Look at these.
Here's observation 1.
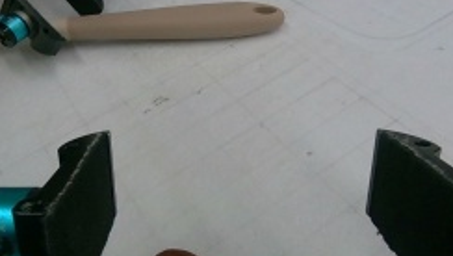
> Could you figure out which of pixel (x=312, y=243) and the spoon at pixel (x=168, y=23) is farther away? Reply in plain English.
The spoon at pixel (x=168, y=23) is further.
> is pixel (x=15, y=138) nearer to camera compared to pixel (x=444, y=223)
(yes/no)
No
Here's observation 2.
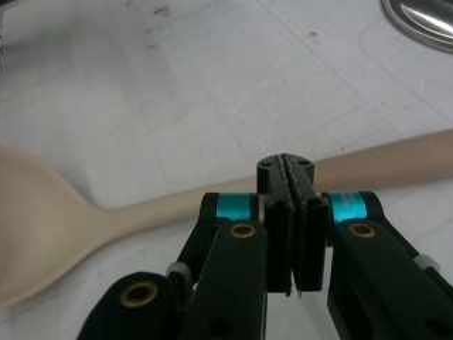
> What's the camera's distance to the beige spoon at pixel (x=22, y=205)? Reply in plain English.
About 18.4 centimetres from the camera.
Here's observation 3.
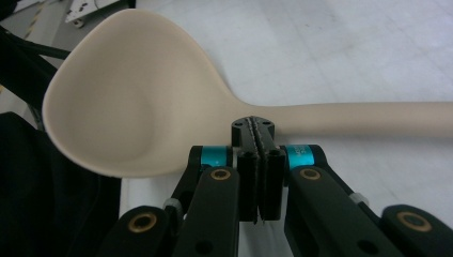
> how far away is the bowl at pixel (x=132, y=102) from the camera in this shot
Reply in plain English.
Approximately 15.2 centimetres.
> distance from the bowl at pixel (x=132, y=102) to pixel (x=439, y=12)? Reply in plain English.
The distance is about 18.3 centimetres.
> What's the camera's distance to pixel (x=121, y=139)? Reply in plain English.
It's about 13.1 centimetres away.
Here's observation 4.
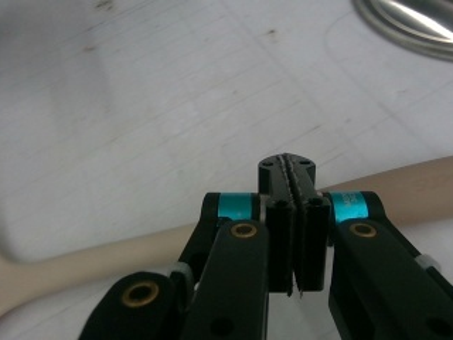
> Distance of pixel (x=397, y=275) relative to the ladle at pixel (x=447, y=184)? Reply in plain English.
The distance is about 7.0 centimetres.
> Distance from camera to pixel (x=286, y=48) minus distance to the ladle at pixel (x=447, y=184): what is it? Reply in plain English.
Pixel (x=286, y=48) sits 7.9 centimetres further back.
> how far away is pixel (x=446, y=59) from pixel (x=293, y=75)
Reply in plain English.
~7.8 centimetres
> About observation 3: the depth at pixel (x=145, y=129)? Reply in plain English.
Looks like 14.2 centimetres.
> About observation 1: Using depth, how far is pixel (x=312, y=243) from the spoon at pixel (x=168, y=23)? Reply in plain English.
approx 15.0 centimetres
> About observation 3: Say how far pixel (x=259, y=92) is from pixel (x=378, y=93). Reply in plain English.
~5.9 centimetres
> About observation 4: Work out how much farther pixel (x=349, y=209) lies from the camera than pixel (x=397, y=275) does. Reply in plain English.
2.4 centimetres.
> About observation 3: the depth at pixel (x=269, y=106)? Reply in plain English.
11.7 centimetres from the camera.
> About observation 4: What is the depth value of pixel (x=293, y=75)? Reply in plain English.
It's about 16.9 centimetres away.
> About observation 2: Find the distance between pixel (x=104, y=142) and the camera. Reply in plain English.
It's about 21.7 centimetres away.
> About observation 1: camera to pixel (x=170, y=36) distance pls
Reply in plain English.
That's 24.2 centimetres.
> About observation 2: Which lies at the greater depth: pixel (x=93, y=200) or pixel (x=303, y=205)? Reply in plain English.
Pixel (x=93, y=200), it's more distant.
